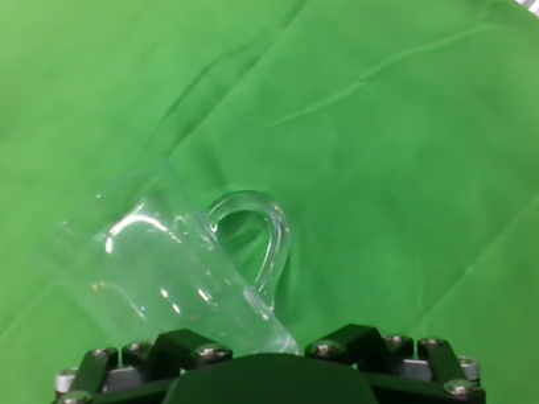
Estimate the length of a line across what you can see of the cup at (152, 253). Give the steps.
True span ≈ 14.7 cm
Opposite edges: (49, 243), (283, 266)
Apparent span = √((283 − 49)² + (266 − 243)²) = 235 px
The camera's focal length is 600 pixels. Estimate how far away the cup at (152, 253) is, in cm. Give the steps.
Depth = focal length × true span ÷ apparent span = 600 × 14.7 ÷ 235 = 37.5 cm
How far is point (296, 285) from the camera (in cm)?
35.7
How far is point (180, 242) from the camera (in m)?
0.365
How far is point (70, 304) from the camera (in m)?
0.367
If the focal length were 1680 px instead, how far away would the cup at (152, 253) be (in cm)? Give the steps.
Depth = focal length × true span ÷ apparent span = 1680 × 14.7 ÷ 235 = 105.1 cm
